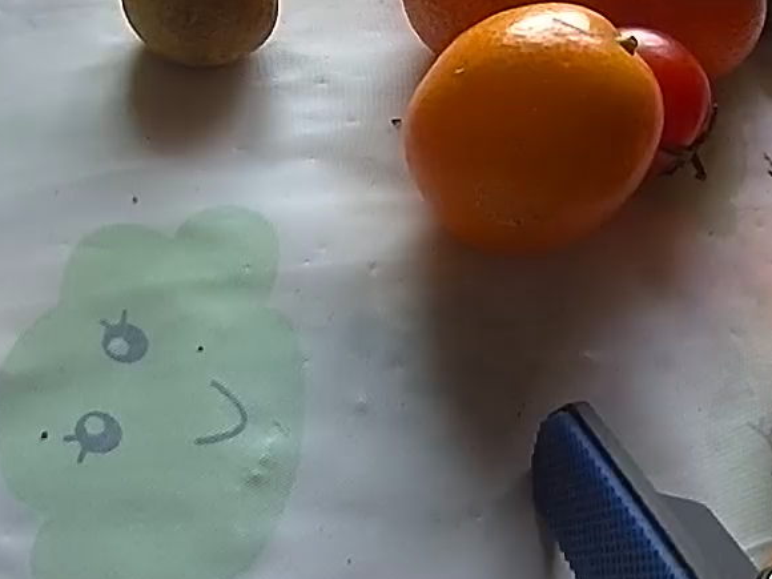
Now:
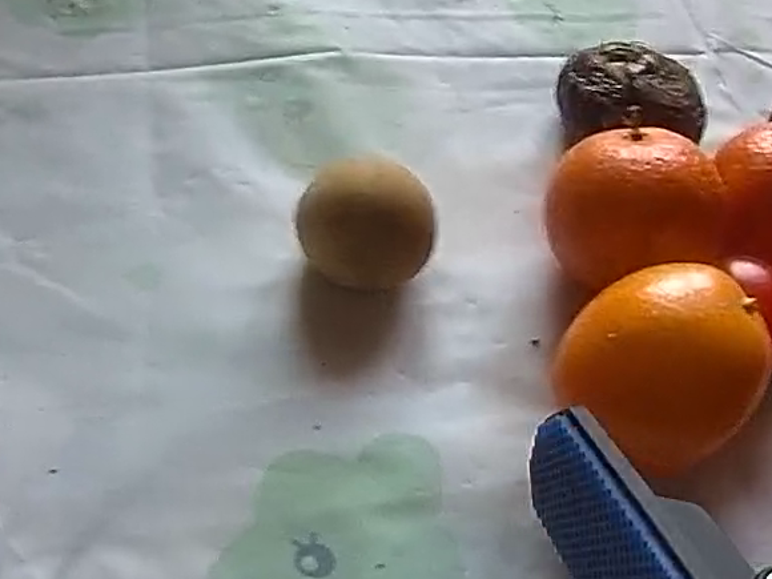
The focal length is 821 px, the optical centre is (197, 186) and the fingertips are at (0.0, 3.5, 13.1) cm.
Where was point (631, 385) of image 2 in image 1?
[490, 136]
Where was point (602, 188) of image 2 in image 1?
out of view
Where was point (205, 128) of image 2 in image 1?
out of view
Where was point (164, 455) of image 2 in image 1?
out of view
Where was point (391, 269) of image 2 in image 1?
[224, 37]
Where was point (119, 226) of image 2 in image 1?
out of view
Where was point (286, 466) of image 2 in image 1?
[99, 241]
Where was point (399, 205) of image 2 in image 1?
out of view
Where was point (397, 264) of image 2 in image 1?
[229, 32]
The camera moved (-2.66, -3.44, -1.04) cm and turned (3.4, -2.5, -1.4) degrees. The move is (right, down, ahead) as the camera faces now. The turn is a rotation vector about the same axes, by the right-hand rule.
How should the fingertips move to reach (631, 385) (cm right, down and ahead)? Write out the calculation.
In image 1: (490, 136)
Lens distortion: too large to triangulate
Depth ≈ 12.0 cm
Right of the camera ≈ 7.2 cm
Down from the camera ≈ 3.3 cm
From the fingertips = (right, down, depth) - fingertips = (7.2, 3.3, 12.0) - (0.0, 3.5, 13.1) = (7.2, -0.2, -1.1) cm
Between the fingers? no
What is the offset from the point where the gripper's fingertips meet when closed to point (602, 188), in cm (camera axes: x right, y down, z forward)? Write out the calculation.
In image 1: out of view, so can't triangulate
Depth ≈ 14.5 cm
Right of the camera ≈ 7.8 cm
Down from the camera ≈ 0.0 cm
From the fingertips = (right, down, depth) - fingertips = (7.8, 0.0, 14.5) - (0.0, 3.5, 13.1) = (7.8, -3.5, 1.4) cm
Between the fingers? no
